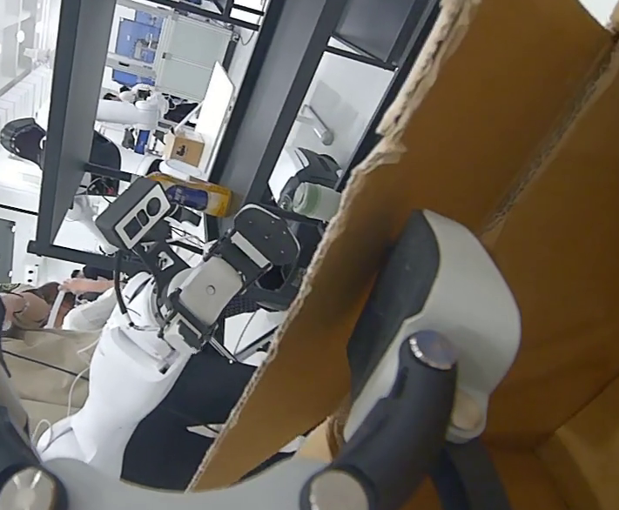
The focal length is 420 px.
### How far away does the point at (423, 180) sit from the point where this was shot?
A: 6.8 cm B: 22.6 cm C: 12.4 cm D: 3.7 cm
C

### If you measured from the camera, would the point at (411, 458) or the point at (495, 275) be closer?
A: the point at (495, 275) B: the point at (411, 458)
B

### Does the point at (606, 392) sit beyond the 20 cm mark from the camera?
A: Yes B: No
A

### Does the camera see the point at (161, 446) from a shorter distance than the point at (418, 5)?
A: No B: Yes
B

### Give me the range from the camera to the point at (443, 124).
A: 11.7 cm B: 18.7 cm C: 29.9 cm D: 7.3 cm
A

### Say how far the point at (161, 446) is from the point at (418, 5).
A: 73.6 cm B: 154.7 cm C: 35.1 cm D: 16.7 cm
B

